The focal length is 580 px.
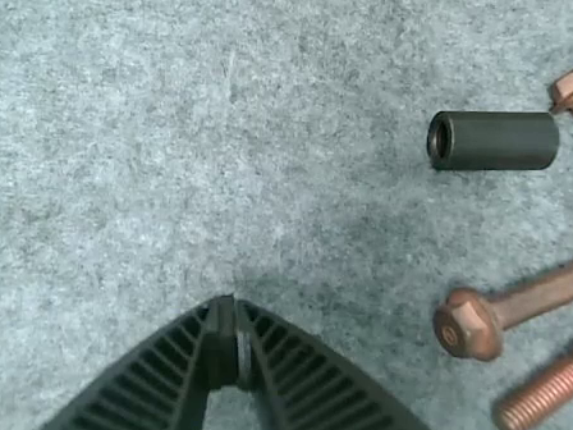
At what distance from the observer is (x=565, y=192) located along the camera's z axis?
0.617ft

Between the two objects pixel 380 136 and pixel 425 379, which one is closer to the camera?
pixel 425 379

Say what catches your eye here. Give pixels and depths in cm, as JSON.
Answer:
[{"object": "sleeve", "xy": [493, 141], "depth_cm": 17.2}]

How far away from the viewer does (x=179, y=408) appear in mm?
92

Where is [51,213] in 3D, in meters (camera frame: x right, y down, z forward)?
(-0.067, -0.001, 0.162)

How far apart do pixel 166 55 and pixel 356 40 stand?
6.3 cm

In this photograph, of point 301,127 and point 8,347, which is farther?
point 301,127

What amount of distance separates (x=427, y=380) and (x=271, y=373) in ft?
0.246

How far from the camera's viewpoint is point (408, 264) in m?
0.173

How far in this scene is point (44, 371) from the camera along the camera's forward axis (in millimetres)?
149

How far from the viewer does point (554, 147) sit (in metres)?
0.174

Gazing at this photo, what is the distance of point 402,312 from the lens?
168 mm

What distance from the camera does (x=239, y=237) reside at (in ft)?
0.552

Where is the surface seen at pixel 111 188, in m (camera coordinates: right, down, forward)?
(-0.051, -0.008, 0.167)

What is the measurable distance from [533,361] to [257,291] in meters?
0.082

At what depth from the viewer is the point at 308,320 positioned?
0.536 ft

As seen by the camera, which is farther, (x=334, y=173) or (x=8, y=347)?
(x=334, y=173)

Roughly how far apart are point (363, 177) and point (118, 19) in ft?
0.306
